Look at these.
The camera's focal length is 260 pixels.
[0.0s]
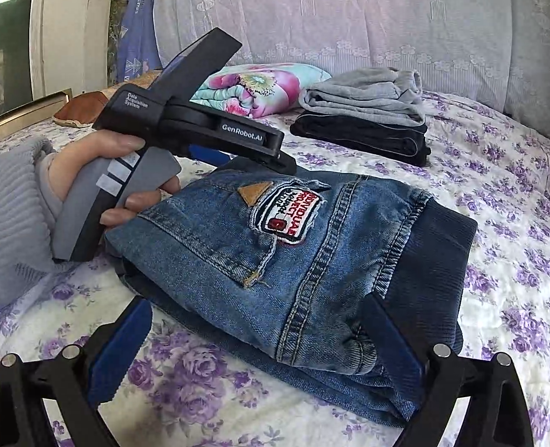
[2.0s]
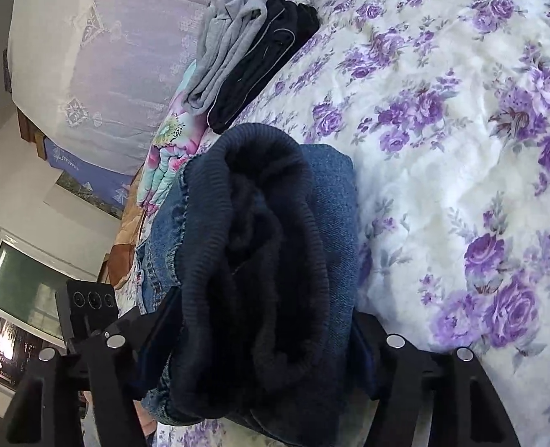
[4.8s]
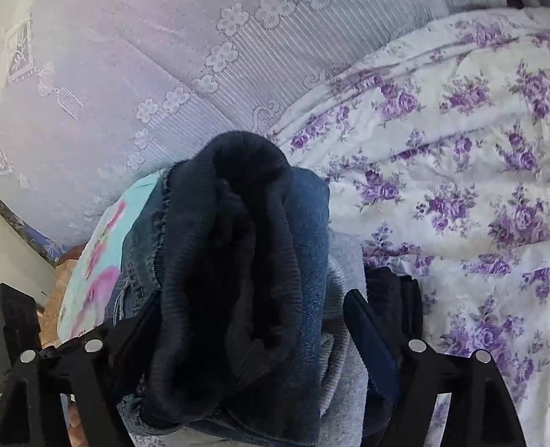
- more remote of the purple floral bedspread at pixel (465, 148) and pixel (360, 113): Pixel (360, 113).
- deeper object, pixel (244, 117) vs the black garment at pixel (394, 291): Pixel (244, 117).
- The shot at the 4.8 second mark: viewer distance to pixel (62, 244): 85.3 centimeters.
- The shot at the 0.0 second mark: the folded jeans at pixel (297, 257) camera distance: 13.1 centimeters.
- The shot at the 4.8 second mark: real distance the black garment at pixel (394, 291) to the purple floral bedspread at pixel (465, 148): 15.2 centimeters.
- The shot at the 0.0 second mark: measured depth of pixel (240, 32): 83.1 centimeters.
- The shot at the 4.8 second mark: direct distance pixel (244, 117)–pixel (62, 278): 84.4 centimeters.
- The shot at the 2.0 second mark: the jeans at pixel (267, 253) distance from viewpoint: 9.0 centimeters.
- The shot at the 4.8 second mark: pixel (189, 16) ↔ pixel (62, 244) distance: 108.9 centimeters.
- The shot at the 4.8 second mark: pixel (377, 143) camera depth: 24.1 centimeters.
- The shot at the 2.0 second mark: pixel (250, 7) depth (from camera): 28.5 centimeters.
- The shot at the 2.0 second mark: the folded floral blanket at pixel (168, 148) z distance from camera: 54.9 centimeters.
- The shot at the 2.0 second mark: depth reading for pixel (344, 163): 12.7 centimeters.
